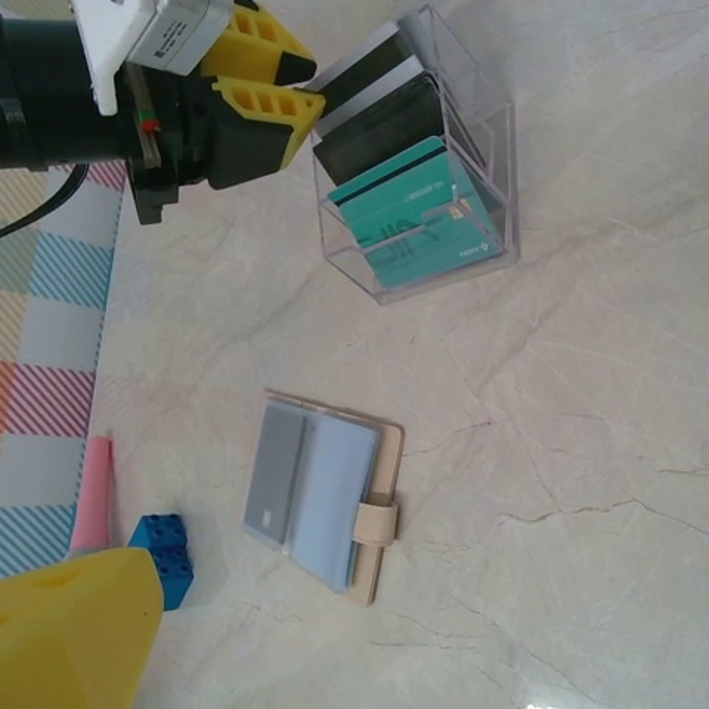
| left or right from the gripper to the teal credit card located at (x=401, y=195) | Left |
| wrist cam up-down from the tool axis to the teal credit card located at (x=401, y=195) | Up: 0.6 inches |
| forward reach from fingertips to the teal credit card located at (x=401, y=195) | 9.4 inches |
